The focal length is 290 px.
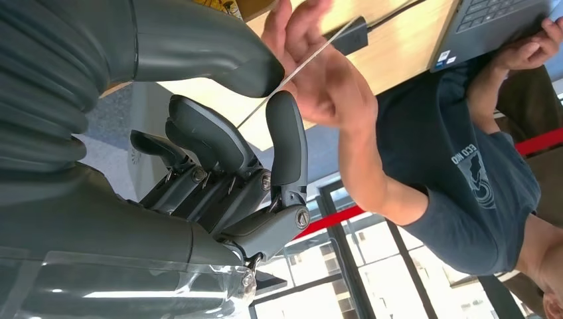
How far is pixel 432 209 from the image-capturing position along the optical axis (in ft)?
1.713

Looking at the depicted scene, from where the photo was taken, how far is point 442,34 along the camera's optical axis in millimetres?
519

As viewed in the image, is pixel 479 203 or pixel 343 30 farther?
pixel 479 203

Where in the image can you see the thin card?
(313,56)

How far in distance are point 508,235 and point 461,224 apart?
0.132m

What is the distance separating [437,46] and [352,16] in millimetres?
246

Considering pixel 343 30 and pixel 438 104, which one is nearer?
pixel 343 30

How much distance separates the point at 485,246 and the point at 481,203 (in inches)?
3.27

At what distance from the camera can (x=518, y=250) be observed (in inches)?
23.32

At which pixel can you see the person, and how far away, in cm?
(452,166), 60.0 cm

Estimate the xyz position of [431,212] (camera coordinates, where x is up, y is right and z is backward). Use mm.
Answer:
(-90, 276, -521)

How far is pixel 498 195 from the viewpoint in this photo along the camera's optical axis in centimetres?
59.4

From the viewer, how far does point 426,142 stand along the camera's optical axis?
24.97 inches

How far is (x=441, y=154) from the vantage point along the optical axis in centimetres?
61.4

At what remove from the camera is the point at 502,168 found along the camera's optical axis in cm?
62.4

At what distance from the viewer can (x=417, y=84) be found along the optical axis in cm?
66.7

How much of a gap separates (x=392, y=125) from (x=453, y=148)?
14.1 centimetres

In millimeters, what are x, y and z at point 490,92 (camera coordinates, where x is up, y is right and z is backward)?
(173, 515, -695)
